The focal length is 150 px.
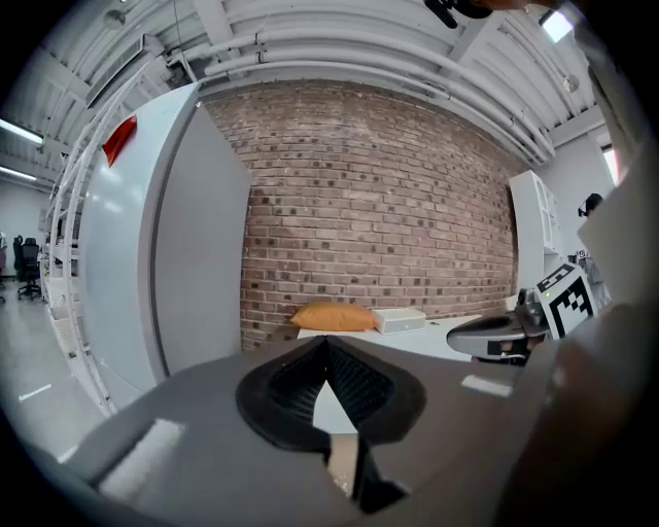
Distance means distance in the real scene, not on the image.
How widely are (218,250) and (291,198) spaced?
1.571ft

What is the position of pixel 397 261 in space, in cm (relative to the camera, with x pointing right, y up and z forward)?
(40.8, -0.3, 84.3)

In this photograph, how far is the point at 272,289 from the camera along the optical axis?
0.809 metres

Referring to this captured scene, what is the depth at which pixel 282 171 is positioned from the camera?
0.817 metres

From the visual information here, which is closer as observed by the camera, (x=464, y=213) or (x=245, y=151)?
(x=245, y=151)

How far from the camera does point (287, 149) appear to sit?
32.28 inches

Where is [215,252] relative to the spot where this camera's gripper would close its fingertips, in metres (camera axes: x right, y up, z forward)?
(-0.425, 0.086, 0.401)

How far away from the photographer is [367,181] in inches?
33.07

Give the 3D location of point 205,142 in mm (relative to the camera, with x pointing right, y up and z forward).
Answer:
(-379, 373, 338)

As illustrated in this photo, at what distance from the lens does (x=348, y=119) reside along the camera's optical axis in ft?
2.768

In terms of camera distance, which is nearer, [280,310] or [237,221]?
[237,221]

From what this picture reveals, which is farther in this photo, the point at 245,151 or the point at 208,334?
the point at 245,151

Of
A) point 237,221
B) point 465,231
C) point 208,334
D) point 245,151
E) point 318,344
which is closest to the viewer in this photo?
point 318,344

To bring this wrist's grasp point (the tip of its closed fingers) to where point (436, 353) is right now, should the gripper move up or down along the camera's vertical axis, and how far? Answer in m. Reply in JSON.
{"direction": "down", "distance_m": 0.298}

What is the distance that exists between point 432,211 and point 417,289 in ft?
1.678

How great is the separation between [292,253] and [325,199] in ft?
1.157

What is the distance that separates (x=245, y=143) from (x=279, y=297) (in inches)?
39.98

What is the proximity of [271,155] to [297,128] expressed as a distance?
0.891ft

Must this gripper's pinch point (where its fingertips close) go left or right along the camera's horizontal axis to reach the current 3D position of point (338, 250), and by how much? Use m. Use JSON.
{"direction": "right", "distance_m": 0.054}

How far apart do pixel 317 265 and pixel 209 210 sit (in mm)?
552

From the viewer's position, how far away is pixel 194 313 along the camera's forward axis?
391 millimetres

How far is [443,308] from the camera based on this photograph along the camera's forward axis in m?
0.857

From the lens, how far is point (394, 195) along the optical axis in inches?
33.36

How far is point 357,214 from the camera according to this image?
2.736 ft

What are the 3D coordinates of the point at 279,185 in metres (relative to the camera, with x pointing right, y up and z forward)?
(-0.269, 0.433, 0.815)

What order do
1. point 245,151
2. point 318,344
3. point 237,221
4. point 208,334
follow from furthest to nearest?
point 245,151, point 237,221, point 208,334, point 318,344

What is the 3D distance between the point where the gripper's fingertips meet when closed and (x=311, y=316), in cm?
57.4
